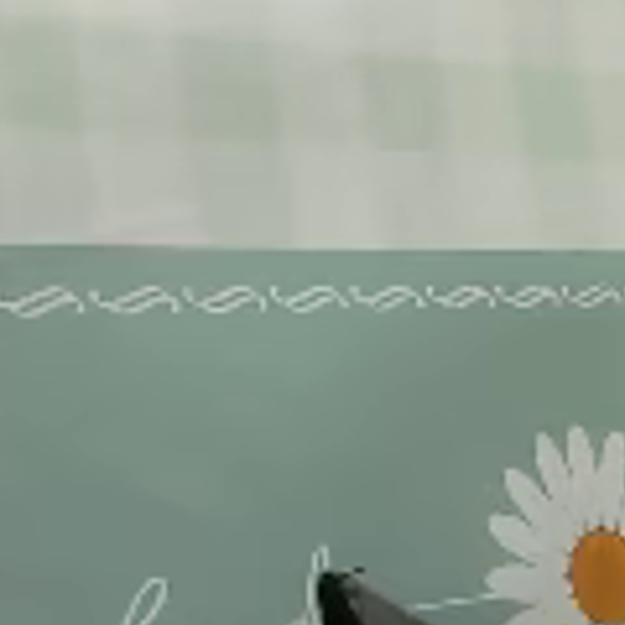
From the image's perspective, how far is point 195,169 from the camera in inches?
17.14

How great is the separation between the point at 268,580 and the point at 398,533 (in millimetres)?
57

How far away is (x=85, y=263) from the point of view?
402 mm

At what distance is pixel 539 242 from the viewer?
1.697 ft

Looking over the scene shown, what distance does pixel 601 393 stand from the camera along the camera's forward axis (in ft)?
1.687

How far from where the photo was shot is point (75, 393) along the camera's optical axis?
388 millimetres

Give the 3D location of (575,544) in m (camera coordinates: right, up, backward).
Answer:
(0.100, -0.089, -0.486)

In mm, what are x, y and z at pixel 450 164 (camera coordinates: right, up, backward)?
(53, 57, -502)

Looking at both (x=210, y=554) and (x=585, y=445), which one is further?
(x=585, y=445)

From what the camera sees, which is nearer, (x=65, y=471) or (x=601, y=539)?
(x=65, y=471)

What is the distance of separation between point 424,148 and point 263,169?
7.6 centimetres

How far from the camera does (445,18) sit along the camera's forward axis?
520mm

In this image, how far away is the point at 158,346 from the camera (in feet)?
1.343

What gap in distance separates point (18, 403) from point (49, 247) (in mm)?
53

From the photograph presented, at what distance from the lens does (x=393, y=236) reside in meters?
0.476

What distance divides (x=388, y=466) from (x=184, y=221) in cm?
11.2

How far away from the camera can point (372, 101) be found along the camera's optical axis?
19.19 inches

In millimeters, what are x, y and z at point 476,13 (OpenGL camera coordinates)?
(65, 121, -531)

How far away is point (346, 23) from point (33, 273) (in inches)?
6.73

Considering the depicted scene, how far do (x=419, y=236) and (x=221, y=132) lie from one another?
3.47 inches

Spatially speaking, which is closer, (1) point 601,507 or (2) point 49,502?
(2) point 49,502
